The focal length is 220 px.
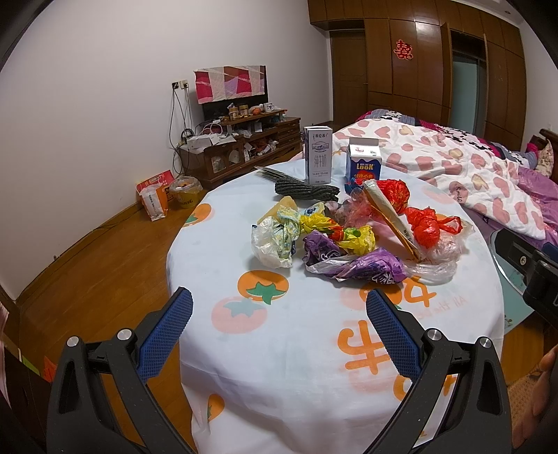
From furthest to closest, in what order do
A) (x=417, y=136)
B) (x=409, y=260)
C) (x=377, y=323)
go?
(x=417, y=136), (x=409, y=260), (x=377, y=323)

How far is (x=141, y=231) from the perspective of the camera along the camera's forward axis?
1.454 metres

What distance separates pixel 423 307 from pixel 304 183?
11.36 inches

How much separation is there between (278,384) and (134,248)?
5.100 ft

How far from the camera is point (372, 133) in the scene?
1.096 metres

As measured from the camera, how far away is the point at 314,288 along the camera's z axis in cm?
25.6

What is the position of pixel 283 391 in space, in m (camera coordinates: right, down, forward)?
(0.003, 0.146, 0.154)

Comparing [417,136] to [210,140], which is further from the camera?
[210,140]

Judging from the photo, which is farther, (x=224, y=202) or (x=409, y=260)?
(x=224, y=202)

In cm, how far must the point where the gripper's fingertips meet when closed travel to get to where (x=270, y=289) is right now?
13.3

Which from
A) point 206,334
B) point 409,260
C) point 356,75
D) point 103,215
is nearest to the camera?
point 206,334

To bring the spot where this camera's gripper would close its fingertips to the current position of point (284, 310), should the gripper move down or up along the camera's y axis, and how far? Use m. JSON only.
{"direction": "down", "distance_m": 0.056}

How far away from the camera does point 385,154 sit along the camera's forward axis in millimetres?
867

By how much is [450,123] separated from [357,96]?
5.851ft

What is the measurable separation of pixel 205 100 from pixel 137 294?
5.678 ft

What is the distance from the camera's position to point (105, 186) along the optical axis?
1390 millimetres

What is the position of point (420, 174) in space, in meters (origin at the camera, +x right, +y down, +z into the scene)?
(0.605, -0.235, 0.759)

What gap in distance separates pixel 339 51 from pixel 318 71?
698 mm

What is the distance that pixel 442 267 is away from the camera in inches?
8.98

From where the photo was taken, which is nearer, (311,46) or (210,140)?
(210,140)

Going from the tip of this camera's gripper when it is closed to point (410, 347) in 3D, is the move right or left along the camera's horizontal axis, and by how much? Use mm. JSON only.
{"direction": "right", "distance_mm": 49}

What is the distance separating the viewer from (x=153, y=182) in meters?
1.617

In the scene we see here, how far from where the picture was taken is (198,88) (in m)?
1.569

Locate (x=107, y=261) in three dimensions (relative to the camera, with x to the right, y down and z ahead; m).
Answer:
(-1.269, 0.234, 1.203)

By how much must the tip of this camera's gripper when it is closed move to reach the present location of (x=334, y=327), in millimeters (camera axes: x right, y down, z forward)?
(58, 69, 76)

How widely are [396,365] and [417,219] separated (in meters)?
0.277

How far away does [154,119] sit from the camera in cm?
153.1
